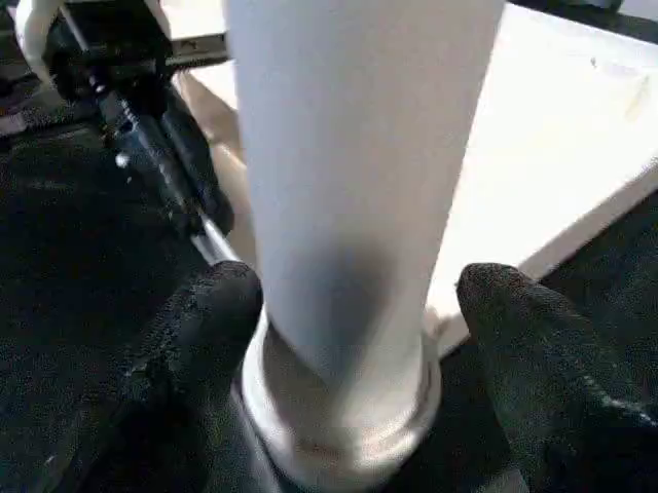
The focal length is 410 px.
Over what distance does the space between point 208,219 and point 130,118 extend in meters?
0.057

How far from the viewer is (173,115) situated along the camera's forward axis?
0.193 metres

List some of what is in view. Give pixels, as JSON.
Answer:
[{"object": "socket collar", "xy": [339, 431]}, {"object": "leg", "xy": [350, 154]}]

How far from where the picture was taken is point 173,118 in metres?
0.192

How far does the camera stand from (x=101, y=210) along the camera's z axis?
23.9 centimetres

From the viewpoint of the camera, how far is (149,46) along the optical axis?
18.6 cm

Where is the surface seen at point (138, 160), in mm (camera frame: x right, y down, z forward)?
(-88, -41, 186)

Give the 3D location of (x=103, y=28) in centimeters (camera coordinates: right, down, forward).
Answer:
(-10.0, -9.8, 17.8)

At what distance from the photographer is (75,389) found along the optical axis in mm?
163

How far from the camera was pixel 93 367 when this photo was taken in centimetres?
17.0

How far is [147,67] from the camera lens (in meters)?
0.188

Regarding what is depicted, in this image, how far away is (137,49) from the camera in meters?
0.184
